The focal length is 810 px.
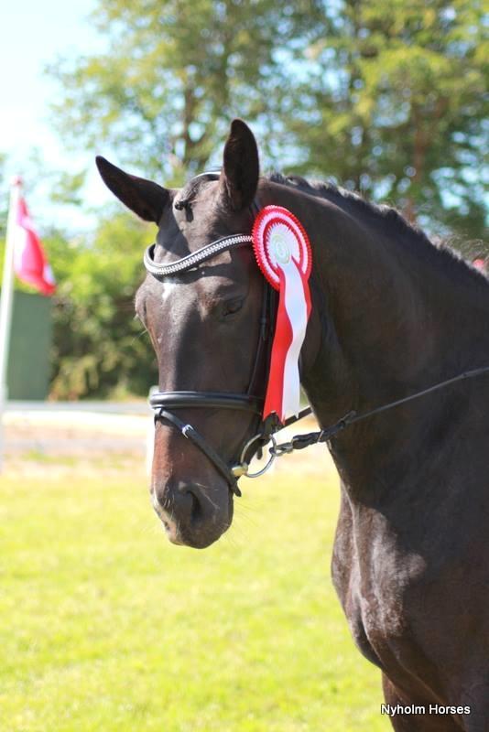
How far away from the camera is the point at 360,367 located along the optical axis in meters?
2.74

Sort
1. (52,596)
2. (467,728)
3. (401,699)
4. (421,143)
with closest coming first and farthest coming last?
(467,728)
(401,699)
(52,596)
(421,143)

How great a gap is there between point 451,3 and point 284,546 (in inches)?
936

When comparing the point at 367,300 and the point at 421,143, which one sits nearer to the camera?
the point at 367,300

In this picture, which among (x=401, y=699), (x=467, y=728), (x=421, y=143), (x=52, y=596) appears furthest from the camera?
(x=421, y=143)

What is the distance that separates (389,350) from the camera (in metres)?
2.75

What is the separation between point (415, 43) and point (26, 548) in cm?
2399

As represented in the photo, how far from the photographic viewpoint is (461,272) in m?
2.94

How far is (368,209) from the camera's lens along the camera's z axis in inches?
115

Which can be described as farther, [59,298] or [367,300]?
[59,298]

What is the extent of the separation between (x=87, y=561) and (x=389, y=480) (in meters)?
5.89

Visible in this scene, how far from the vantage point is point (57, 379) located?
105ft

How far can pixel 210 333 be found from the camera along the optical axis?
7.70 ft

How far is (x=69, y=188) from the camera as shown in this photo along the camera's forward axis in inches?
1309

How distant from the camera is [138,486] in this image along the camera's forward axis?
1227 centimetres

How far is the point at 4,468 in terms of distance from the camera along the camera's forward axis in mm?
13203

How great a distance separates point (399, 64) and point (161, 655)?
923 inches

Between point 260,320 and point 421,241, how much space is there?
823 mm

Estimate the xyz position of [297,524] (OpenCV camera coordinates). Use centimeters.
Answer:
(65, 196, 994)

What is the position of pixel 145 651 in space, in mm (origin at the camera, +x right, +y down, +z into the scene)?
(-707, 2035, 5734)

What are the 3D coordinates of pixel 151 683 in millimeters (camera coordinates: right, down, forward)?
(-596, 2039, 5168)

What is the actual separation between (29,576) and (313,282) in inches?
226

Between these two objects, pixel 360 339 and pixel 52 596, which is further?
pixel 52 596
